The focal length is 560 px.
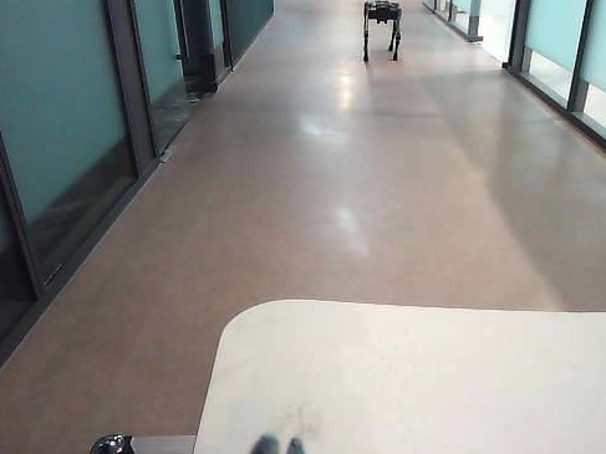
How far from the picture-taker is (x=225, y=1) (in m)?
4.375

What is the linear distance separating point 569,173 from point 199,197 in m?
1.701

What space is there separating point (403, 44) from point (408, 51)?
1.009ft

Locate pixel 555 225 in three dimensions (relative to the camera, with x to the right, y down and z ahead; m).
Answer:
(0.976, -0.005, 2.137)

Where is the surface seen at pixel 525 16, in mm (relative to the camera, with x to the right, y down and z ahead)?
(1622, -1532, 4071)

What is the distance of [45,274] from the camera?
1806 mm

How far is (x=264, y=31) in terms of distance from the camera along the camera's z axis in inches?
242.74

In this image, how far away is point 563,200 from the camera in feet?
7.652

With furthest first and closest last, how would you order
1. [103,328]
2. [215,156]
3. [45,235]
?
[215,156], [45,235], [103,328]

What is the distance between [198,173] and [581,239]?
1.687 metres

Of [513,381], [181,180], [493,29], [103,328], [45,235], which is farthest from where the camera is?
[493,29]

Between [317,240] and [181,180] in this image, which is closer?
[317,240]

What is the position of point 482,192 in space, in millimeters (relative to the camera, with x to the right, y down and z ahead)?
(784, -153, 2434)

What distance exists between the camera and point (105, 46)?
87.98 inches

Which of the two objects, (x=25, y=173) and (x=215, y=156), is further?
(x=215, y=156)

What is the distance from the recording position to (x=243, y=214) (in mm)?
2303

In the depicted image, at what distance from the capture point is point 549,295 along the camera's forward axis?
1.722m

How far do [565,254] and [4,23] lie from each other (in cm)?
188.4

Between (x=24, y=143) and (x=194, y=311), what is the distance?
690 millimetres

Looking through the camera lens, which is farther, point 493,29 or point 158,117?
point 493,29

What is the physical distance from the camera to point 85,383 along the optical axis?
145.8 centimetres

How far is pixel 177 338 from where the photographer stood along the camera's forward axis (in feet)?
5.253

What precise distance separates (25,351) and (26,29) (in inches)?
36.19
